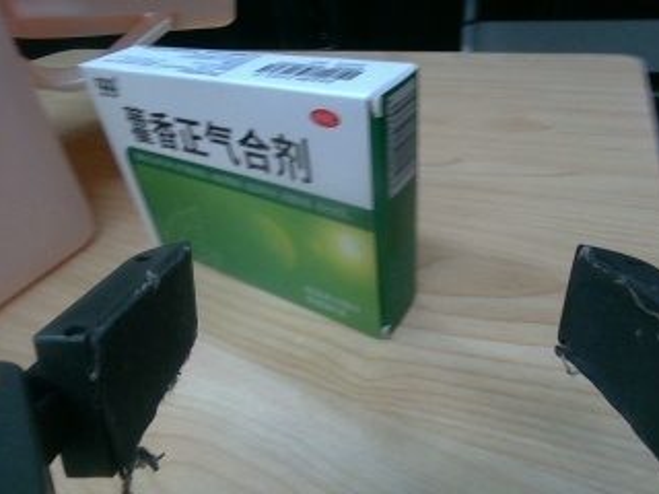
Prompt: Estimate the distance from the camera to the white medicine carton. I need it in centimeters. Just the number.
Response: 14.6

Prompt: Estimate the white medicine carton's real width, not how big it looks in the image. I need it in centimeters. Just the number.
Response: 9.3

